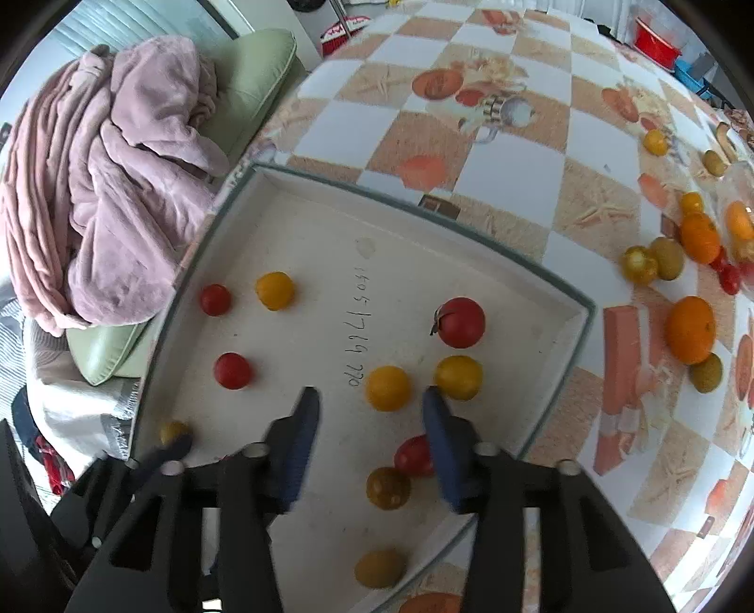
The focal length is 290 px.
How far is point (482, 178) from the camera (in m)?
0.152
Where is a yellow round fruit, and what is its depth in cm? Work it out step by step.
Location: (276, 288)
Endpoints: (266, 274), (286, 307)
Span in the image = sqrt((286 - 266)^2 + (307 - 274)^2) = 39 px
True span: about 2.2 cm
Distance = focal length * true span / span in the image = 290 * 2.2 / 39 = 16.4 cm
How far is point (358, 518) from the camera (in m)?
0.137
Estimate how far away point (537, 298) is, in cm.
12.4
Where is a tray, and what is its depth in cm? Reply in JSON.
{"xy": [331, 235], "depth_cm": 16.6}
